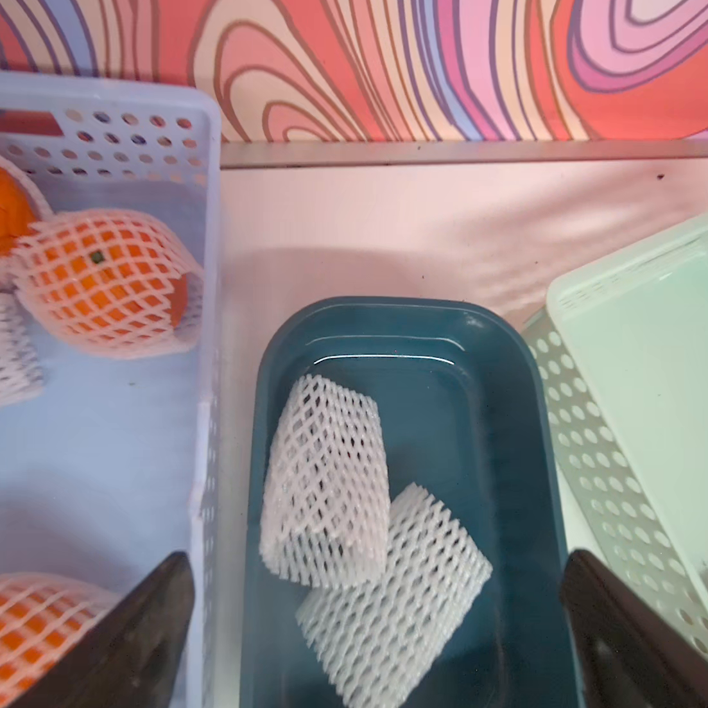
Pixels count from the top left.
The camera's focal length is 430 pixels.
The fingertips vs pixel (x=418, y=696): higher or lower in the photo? higher
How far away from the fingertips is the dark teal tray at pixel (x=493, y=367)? 20.6 cm
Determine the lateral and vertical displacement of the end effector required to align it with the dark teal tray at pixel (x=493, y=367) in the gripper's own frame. 7.6 cm to the right and 5.9 cm down
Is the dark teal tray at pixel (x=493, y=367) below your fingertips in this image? no
